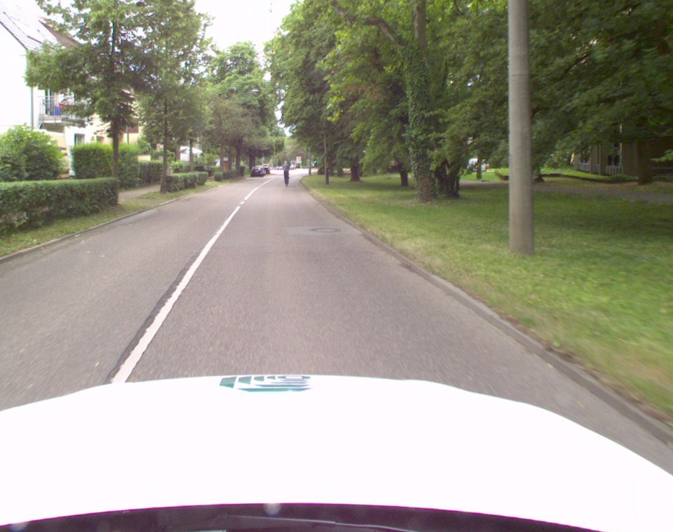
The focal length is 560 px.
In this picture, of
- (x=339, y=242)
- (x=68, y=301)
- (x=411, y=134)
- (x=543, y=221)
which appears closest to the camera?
(x=68, y=301)

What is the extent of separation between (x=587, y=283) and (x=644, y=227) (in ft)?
24.7

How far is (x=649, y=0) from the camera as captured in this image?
9.00 meters

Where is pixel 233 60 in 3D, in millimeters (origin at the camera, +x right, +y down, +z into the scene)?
(-13610, -26252, 68919)

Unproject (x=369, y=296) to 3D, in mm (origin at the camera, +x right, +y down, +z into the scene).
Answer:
(327, 321, 6686)

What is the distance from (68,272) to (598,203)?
16.2m

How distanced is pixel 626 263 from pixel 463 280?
2.85 meters

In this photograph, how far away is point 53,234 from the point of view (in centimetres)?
1170

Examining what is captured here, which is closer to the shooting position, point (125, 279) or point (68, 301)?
point (68, 301)

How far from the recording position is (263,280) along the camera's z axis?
24.7 ft

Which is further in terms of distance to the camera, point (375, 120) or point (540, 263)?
point (375, 120)

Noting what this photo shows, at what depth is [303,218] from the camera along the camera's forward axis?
16539 mm

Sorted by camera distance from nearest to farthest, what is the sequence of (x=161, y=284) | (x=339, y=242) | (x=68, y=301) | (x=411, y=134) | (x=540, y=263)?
1. (x=68, y=301)
2. (x=161, y=284)
3. (x=540, y=263)
4. (x=339, y=242)
5. (x=411, y=134)

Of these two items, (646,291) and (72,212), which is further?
(72,212)

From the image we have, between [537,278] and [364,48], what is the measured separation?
15580mm

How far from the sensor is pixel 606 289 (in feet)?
21.9

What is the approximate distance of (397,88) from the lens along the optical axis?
71.6ft

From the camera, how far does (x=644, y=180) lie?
2751cm

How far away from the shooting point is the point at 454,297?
6789mm

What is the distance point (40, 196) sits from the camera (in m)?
11.8

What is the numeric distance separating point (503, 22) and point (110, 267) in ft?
26.1

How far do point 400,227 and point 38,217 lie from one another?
8397 millimetres

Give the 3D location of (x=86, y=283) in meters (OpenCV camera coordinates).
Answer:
(-3.39, 0.25, 7.30)
